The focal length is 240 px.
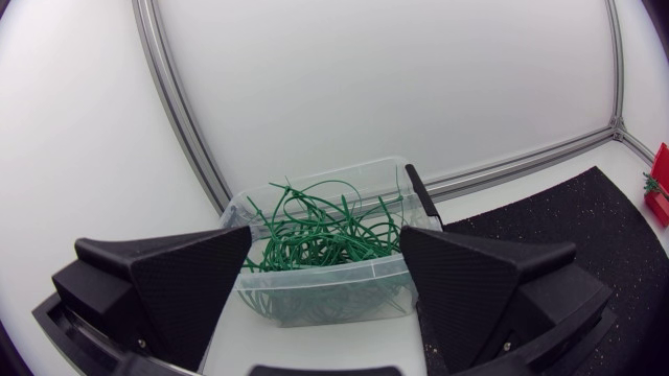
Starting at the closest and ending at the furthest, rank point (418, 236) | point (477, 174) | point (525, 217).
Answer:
point (418, 236), point (525, 217), point (477, 174)

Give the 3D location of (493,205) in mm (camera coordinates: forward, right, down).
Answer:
(399, 352, 73)

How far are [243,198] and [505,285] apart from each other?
38.5cm

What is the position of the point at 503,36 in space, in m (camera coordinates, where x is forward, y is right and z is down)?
(0.329, 0.373, -0.281)

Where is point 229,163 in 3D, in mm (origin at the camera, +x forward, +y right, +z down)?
(504, -214, -16)

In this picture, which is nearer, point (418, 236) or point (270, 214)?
point (418, 236)

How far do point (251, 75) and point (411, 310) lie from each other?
478 mm

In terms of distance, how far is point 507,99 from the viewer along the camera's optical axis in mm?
395

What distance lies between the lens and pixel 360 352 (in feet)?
0.830

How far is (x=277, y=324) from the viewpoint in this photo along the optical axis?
1.060 ft

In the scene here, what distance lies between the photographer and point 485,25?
12.85 inches

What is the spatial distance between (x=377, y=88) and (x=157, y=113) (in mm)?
427

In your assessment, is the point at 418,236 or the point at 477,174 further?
the point at 477,174

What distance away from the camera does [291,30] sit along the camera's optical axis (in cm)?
36.9

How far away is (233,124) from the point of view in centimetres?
46.1

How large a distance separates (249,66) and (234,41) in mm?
60

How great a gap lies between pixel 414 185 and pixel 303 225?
15.7 cm

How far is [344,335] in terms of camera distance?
28.4 centimetres

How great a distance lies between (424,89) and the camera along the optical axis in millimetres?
408

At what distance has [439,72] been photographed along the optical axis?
1.276 ft

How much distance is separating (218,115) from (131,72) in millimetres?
213

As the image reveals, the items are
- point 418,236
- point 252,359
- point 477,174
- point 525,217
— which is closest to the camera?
point 418,236
